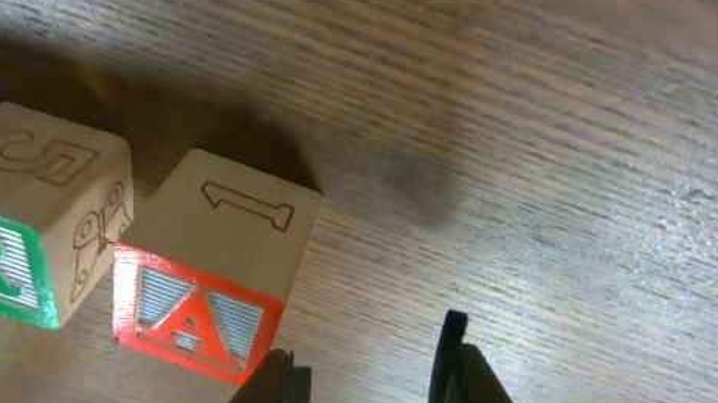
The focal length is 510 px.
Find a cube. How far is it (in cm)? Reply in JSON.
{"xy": [211, 248], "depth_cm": 8.6}
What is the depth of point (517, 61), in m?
0.082
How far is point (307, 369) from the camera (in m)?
0.137
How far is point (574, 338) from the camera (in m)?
0.117
